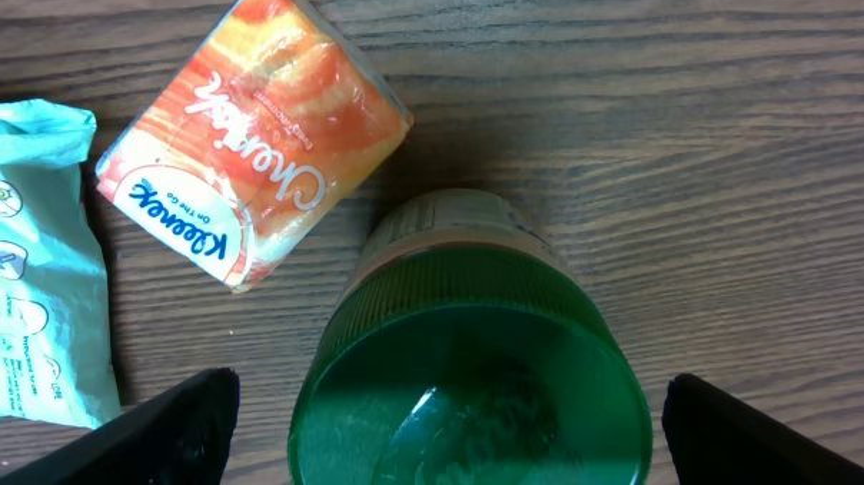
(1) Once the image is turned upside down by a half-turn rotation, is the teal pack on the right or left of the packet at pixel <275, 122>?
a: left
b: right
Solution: b: right
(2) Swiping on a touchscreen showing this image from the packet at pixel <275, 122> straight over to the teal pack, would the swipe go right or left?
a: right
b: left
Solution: b: left
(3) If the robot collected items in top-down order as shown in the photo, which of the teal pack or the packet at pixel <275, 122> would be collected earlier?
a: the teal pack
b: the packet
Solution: b: the packet
